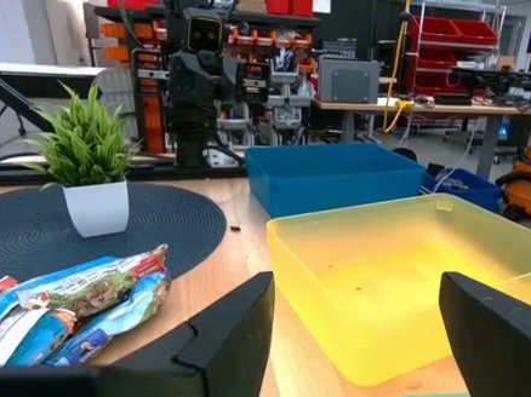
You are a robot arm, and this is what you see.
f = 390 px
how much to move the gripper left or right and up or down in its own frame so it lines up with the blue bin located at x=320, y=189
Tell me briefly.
Go 0.5 inches left and 3.6 inches down.
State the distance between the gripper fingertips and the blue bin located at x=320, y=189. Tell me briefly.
16.7 inches.
